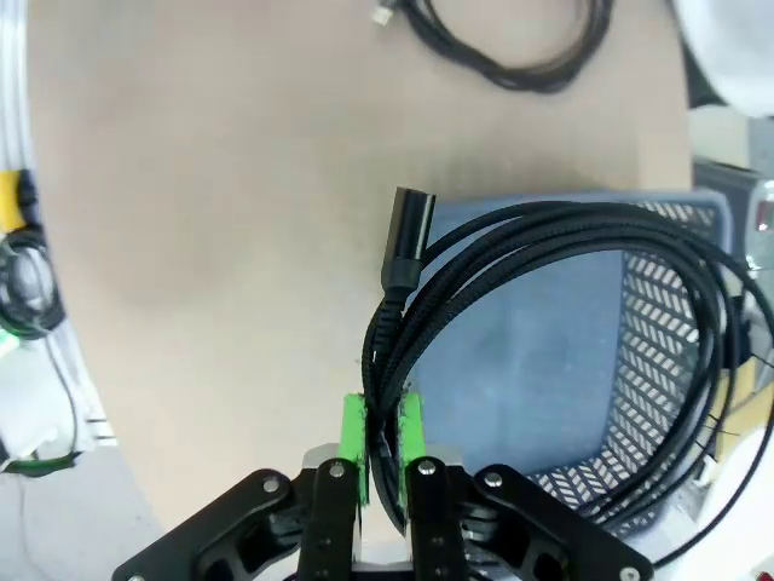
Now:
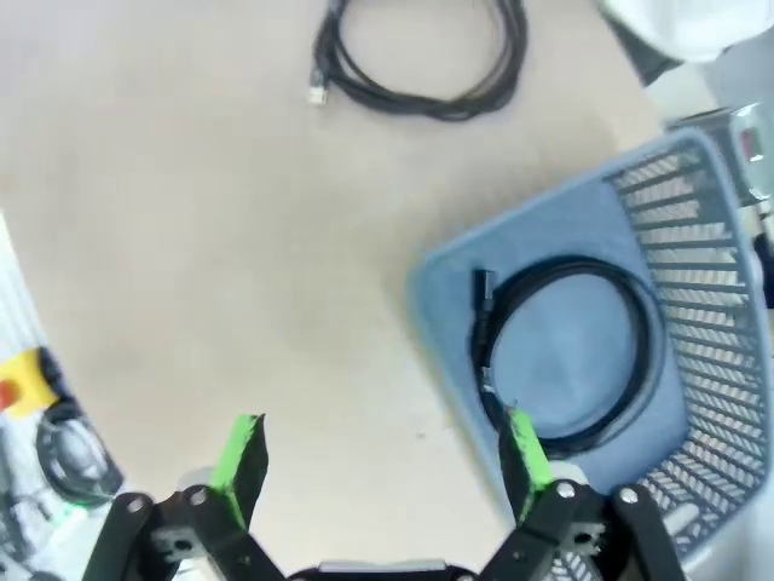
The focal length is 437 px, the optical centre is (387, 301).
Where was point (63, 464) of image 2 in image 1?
[11, 289]
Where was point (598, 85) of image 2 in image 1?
[648, 110]
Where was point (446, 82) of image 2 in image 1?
[510, 48]
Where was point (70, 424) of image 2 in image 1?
[29, 251]
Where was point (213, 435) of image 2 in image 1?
[169, 303]
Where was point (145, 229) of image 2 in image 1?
[166, 85]
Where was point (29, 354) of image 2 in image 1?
[10, 175]
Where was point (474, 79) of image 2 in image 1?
[537, 56]
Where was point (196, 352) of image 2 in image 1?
[178, 220]
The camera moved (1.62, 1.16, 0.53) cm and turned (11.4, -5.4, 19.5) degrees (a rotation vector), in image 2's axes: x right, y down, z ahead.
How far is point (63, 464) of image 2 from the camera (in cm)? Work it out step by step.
In image 1: (11, 289)
Lens distortion: too large to triangulate
Depth ≈ 44.4 cm
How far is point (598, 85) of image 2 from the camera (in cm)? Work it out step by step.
In image 1: (648, 110)
Lens distortion: too large to triangulate
Depth ≈ 32.1 cm
